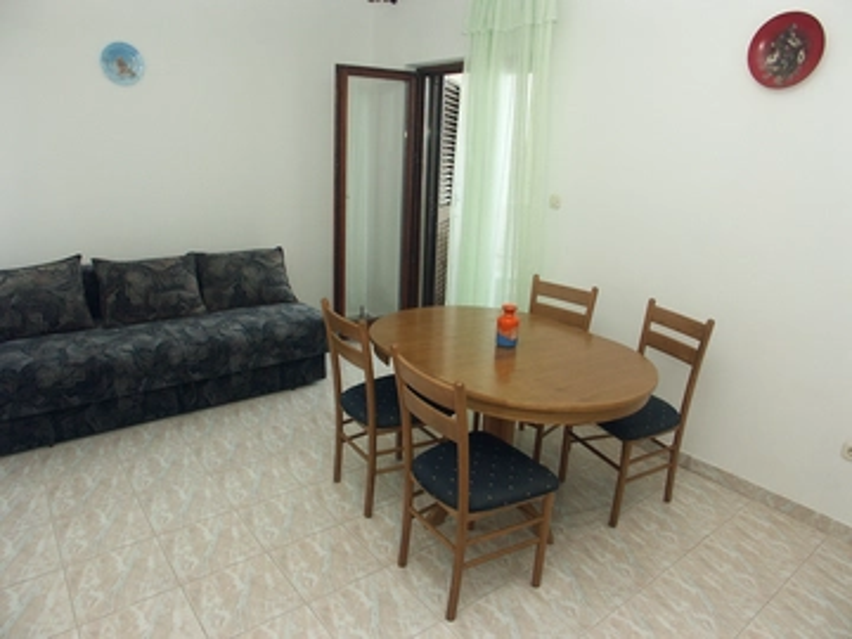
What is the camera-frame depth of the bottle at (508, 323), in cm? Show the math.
Edge pixels: (508, 303), (507, 348)
Real size across the view ≈ 18.8 cm
Size in pixels = √((508 - 507)² + (348 - 303)²) = 45 px
Focal length ≈ 690 px
Depth = focal length · real size / size in pixels = 690 · 18.8 / 45 = 288.3 cm
